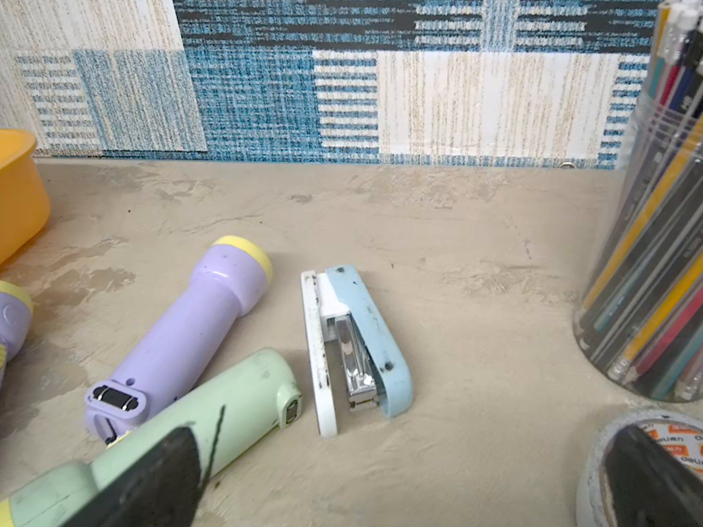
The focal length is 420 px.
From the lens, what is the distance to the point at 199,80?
489mm

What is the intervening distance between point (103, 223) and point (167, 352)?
21.8cm

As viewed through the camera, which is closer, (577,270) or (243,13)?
(577,270)

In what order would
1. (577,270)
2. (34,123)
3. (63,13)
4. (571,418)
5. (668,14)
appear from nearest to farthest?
(668,14), (571,418), (577,270), (63,13), (34,123)

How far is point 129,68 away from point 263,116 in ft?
0.503

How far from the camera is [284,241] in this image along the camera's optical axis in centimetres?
36.9

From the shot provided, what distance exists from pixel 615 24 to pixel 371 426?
41.6 centimetres

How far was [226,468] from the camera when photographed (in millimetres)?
235

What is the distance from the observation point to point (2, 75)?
0.528m

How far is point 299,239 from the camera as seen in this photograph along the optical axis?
14.52 inches

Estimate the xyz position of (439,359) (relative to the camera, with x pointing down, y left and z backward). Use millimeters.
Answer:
(54, -56, -264)

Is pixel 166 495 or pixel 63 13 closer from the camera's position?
pixel 166 495

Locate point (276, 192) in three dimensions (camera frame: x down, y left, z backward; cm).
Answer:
(-6.8, 7.2, -43.2)

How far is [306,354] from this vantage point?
0.281 m

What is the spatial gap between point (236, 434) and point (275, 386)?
0.026 meters

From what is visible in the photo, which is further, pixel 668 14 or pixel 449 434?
pixel 449 434

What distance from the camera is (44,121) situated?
55.2cm

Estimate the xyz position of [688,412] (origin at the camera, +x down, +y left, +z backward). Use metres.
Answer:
(0.077, -0.186, -0.220)

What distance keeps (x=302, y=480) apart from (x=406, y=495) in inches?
2.03

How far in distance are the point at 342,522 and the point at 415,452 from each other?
0.148 ft

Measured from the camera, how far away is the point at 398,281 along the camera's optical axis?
320 mm

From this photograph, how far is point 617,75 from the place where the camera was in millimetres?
398

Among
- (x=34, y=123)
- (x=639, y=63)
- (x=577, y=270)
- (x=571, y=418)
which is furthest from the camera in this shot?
(x=34, y=123)
